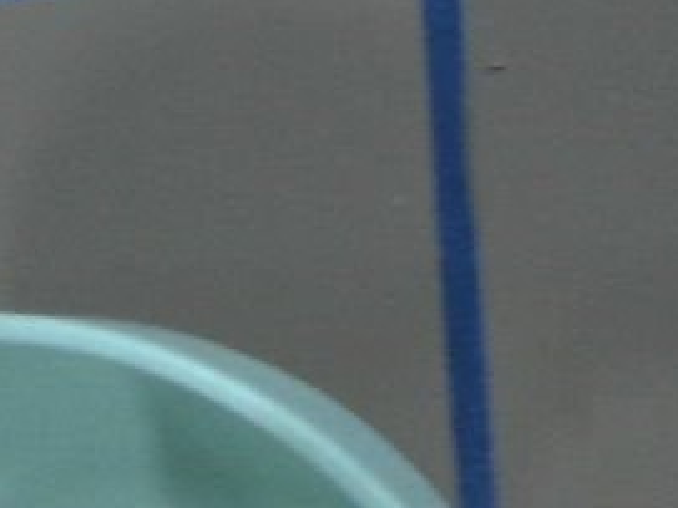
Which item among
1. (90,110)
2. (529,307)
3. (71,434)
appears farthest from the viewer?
(90,110)

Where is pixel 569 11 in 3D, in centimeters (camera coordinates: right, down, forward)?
(5.2, -5.5, 25.7)

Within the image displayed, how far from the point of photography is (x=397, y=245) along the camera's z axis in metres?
0.274

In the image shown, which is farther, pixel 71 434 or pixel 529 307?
pixel 529 307

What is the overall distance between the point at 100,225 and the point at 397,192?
81 millimetres

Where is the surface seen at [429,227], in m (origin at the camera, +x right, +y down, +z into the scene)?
(0.021, -0.006, 0.271)

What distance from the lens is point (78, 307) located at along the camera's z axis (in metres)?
0.308

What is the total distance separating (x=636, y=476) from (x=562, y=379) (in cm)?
2.7

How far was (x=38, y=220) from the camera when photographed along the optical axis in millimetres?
312

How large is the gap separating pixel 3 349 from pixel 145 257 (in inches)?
4.30

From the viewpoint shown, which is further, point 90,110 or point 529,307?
point 90,110

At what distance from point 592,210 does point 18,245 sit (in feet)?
0.500

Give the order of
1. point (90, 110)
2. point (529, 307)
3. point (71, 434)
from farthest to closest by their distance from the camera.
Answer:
1. point (90, 110)
2. point (529, 307)
3. point (71, 434)

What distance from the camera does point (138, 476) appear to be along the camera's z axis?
20.0 centimetres

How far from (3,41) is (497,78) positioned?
13.6 centimetres

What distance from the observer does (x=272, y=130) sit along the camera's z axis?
0.938 feet

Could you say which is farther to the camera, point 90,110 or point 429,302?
point 90,110

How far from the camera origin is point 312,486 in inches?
7.60

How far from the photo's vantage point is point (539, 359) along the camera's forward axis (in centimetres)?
26.3

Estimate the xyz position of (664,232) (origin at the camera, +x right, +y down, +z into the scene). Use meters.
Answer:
(0.072, -0.005, 0.251)

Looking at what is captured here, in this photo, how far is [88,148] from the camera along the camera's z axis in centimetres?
30.6

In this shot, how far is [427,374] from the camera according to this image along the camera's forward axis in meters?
0.273

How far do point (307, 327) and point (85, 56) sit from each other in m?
0.093
